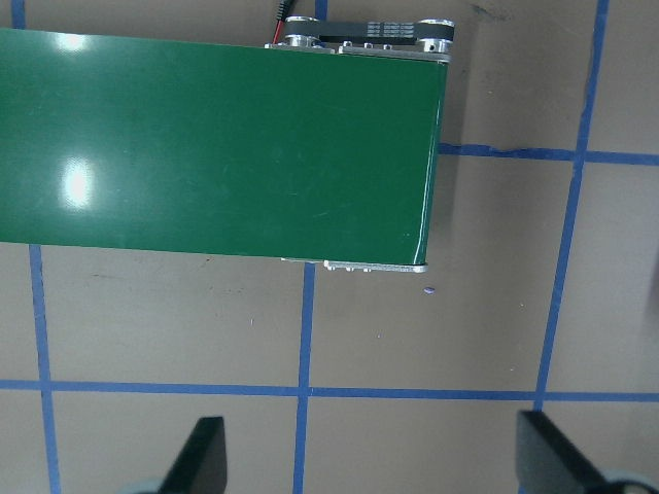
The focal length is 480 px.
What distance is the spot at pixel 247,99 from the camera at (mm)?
336 mm
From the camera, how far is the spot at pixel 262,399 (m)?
0.465 m
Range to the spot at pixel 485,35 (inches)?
15.8 in
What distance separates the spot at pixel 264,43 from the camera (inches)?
15.5 in
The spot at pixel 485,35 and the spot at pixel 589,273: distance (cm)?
24.1 cm
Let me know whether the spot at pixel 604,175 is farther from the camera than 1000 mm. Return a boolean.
False
